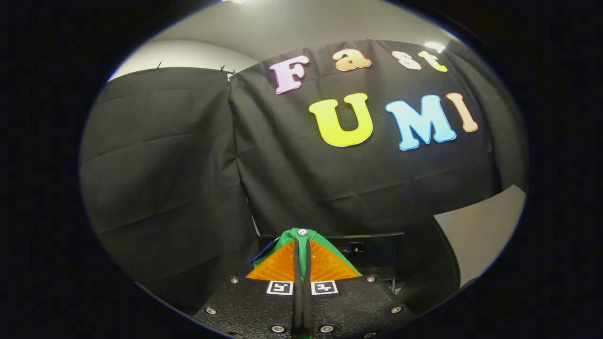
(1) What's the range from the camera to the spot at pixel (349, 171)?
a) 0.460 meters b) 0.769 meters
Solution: b)
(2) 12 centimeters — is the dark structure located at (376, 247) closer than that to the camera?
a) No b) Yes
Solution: a)
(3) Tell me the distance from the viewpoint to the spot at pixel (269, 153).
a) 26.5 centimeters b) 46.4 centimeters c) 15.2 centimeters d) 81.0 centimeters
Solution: d)
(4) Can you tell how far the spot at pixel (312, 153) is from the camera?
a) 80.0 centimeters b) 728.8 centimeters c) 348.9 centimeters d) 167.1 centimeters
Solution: a)
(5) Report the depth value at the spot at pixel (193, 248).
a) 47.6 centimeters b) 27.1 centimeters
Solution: a)
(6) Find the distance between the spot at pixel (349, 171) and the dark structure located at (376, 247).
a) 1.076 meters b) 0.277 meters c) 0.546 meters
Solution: c)
